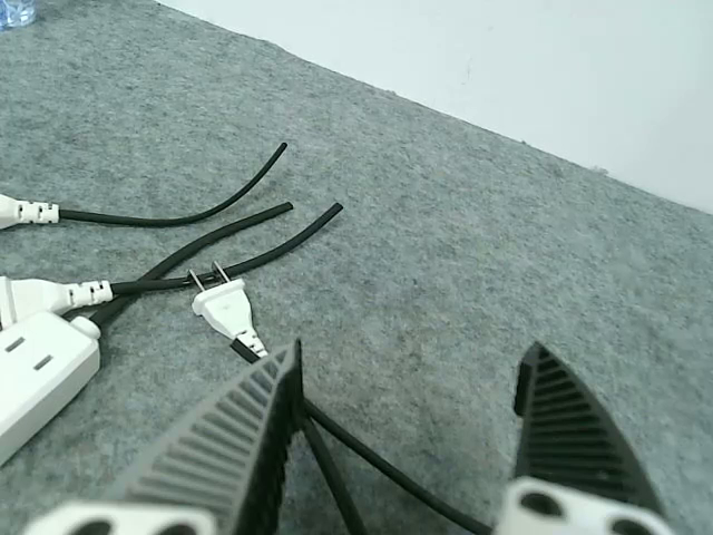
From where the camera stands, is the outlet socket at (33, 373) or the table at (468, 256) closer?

The outlet socket.

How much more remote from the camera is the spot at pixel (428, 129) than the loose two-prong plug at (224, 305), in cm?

Just about 13.7 cm.

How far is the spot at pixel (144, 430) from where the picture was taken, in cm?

Roughly 16.4 cm from the viewpoint.

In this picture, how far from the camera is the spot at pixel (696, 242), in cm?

34.8 cm or so.

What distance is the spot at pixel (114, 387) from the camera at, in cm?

16.9 cm from the camera.

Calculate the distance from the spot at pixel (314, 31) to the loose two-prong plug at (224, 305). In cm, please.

That's roughly 26.1 cm.

